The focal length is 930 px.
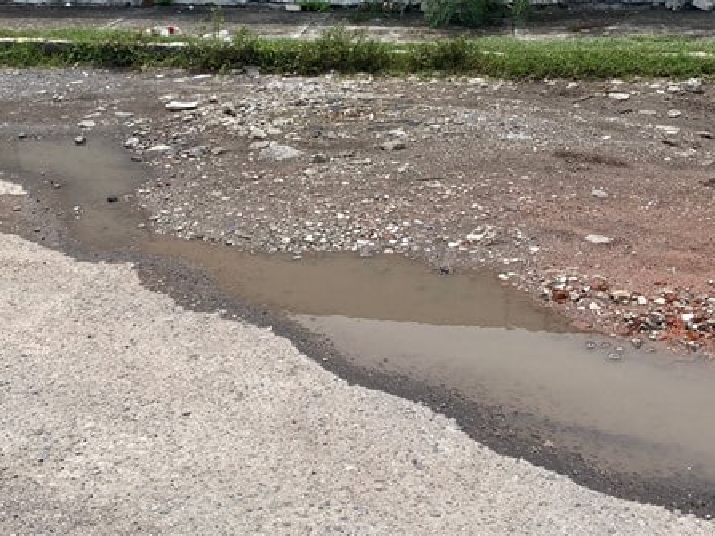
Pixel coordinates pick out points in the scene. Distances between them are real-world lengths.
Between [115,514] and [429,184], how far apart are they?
9.76ft

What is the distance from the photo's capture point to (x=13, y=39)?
917cm

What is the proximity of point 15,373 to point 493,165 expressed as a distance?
3.06 meters

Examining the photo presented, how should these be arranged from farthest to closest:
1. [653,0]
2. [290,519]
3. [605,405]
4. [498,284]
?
1. [653,0]
2. [498,284]
3. [605,405]
4. [290,519]

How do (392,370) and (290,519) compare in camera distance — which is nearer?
(290,519)

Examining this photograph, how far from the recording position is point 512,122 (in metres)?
6.25

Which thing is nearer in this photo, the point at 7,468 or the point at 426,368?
the point at 7,468

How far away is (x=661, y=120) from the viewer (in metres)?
6.38

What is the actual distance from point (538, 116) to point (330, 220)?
2.19 meters

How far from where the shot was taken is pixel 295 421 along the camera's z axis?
334 centimetres

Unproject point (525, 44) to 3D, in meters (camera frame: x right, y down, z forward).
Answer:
(1.53, -2.05, 8.48)

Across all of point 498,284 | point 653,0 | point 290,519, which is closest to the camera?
point 290,519

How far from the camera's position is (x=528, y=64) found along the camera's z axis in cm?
762

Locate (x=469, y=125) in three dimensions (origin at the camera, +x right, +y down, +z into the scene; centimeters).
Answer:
(74, -95, 618)

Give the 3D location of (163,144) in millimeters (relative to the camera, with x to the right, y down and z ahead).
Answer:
(-1331, -847, 6314)

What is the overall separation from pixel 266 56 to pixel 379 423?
5.49 m

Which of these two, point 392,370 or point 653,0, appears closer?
point 392,370

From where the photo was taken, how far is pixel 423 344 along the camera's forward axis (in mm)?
3935

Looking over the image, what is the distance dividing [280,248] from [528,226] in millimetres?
1280

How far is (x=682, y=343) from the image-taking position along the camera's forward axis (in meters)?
3.79

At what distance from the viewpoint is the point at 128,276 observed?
448cm

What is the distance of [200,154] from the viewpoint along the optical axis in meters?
6.06

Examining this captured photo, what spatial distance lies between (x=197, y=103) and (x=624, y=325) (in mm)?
4224
